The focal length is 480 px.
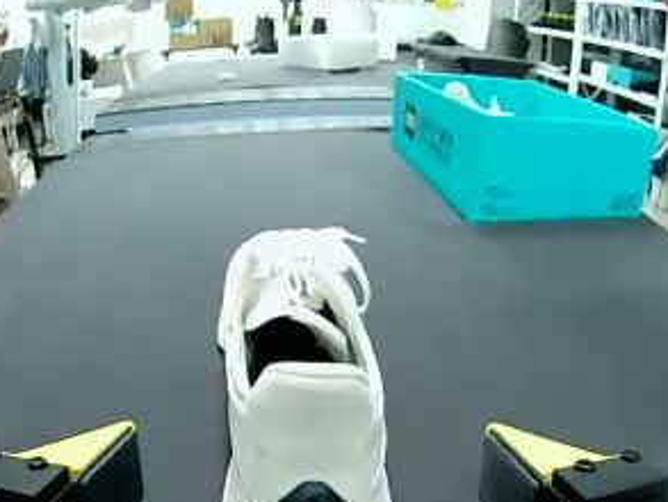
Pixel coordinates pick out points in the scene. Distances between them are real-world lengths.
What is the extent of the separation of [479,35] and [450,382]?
16.810ft

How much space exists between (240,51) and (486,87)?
3.962 m

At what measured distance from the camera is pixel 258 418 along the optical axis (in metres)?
0.176

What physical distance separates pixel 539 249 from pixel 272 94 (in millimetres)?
1117

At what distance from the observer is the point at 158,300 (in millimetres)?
419

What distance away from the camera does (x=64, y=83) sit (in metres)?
1.917

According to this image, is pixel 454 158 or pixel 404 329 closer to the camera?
pixel 404 329

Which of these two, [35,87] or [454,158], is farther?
[35,87]

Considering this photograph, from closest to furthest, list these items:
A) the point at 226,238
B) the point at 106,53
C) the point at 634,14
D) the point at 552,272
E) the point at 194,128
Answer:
the point at 552,272 → the point at 226,238 → the point at 194,128 → the point at 634,14 → the point at 106,53

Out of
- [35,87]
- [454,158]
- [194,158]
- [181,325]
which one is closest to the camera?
[181,325]

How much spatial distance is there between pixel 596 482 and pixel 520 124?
521 millimetres

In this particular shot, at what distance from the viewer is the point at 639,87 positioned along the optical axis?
3.035m

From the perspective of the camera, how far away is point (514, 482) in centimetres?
8.7

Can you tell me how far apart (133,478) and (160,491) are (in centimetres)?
16.8

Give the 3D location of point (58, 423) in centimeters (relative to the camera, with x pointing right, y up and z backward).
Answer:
(-19.1, -12.0, -27.8)

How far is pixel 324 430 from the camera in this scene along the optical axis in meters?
0.174

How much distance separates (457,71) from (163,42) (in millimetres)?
2781

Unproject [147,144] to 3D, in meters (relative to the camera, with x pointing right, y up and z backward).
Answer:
(-0.383, 0.220, -0.918)

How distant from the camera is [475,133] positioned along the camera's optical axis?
54.0 centimetres

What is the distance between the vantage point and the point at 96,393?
12.15 inches

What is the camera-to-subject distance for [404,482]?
0.837ft

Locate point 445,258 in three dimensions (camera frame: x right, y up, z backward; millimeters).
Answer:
(117, -8, -494)

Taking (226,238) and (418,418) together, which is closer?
(418,418)
